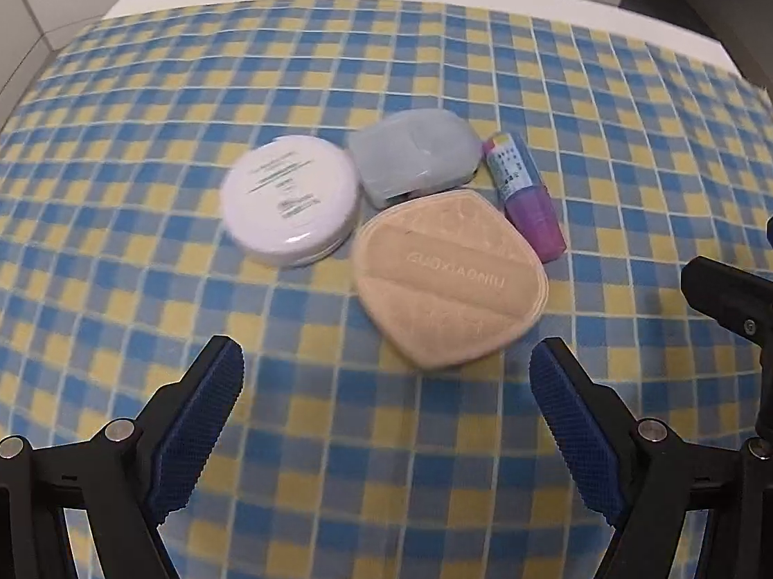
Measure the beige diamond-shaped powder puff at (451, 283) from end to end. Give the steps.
Physical size ~ 6.1 cm
Edges: (399, 205), (496, 349)
Apparent size = sqrt((496 - 399)**2 + (349 - 205)**2) = 174 px
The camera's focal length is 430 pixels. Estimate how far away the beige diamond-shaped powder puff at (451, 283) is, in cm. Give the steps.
Distance = focal length * physical size / apparent size = 430 * 6.1 / 174 = 15.1 cm
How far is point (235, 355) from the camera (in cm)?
10.6
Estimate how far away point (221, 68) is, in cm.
22.1
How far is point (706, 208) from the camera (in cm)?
17.6
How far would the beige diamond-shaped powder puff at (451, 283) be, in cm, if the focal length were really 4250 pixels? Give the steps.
Distance = focal length * physical size / apparent size = 4250 * 6.1 / 174 = 149.0 cm
